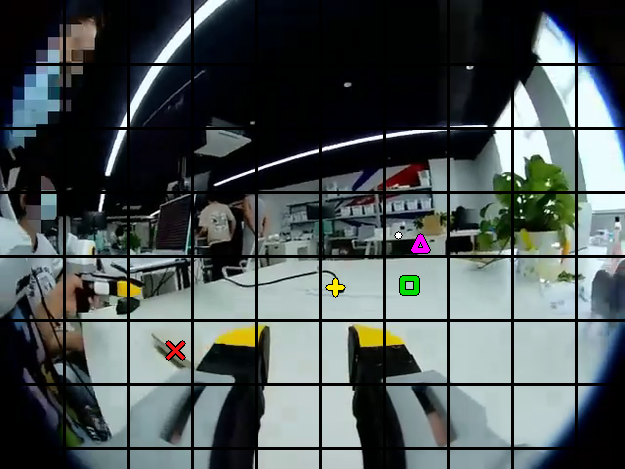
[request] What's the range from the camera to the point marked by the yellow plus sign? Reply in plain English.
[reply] The point marked by the yellow plus sign sits 0.56 m from the camera.
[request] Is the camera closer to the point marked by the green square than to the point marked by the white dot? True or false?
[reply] true
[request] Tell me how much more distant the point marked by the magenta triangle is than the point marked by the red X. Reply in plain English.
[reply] The depth of the point marked by the magenta triangle exceeds that of the point marked by the red X by 2.27 m.
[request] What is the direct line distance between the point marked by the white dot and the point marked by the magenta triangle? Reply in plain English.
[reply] The point marked by the white dot and the point marked by the magenta triangle sit about 0.38 m from each other.
